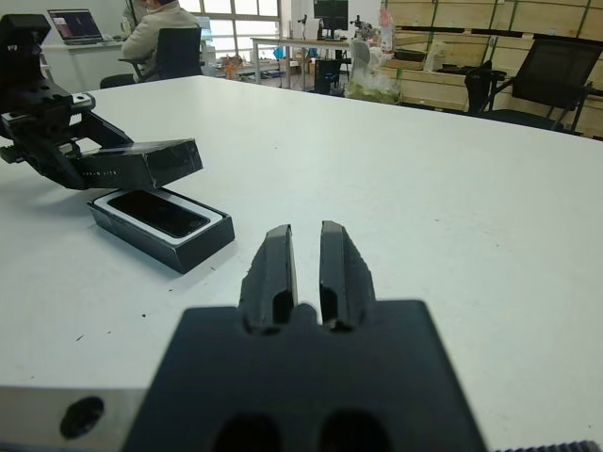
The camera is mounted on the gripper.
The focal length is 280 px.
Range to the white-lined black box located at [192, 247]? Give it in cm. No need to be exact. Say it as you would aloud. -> Eighteen centimetres
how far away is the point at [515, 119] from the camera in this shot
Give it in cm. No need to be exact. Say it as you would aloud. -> One hundred seventy centimetres
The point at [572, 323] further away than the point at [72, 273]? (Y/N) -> N
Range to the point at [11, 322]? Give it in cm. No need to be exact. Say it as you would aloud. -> Fifteen centimetres
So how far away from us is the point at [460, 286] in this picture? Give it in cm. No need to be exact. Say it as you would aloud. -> Eighteen centimetres
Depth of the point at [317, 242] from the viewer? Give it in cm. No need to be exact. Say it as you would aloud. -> Twenty-two centimetres
